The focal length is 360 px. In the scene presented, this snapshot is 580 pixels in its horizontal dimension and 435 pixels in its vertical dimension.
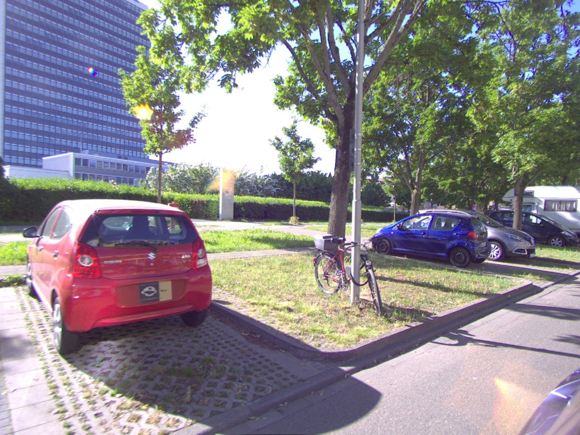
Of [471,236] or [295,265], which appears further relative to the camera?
[471,236]

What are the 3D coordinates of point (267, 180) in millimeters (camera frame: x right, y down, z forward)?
(-3587, -5495, 55798)

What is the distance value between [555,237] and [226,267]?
664 inches

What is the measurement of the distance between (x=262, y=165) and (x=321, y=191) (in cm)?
1248

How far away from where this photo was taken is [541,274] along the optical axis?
9.33 meters

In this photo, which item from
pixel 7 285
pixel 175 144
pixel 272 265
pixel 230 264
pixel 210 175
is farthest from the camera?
pixel 210 175

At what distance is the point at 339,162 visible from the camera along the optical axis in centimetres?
3123

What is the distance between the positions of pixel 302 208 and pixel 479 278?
73.4 ft

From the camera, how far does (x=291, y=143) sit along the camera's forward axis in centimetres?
2269

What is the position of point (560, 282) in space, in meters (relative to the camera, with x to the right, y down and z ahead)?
(6.36, 1.46, 8.78)

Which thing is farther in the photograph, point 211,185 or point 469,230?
point 211,185

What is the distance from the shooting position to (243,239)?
37.8 feet

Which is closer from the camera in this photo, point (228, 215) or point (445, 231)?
point (445, 231)

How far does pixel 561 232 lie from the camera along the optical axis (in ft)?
56.8

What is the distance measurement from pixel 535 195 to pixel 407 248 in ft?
42.9

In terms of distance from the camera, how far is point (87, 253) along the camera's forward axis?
3.38 metres

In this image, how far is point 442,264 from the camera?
962cm

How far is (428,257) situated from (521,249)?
2.96 metres

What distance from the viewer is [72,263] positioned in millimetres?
3319

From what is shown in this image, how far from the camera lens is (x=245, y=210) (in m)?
24.5

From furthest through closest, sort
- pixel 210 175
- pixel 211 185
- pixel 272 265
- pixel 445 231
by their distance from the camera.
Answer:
pixel 210 175, pixel 211 185, pixel 445 231, pixel 272 265

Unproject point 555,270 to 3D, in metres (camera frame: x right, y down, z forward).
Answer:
(7.22, 1.39, 10.20)

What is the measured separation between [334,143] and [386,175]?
18.4 m
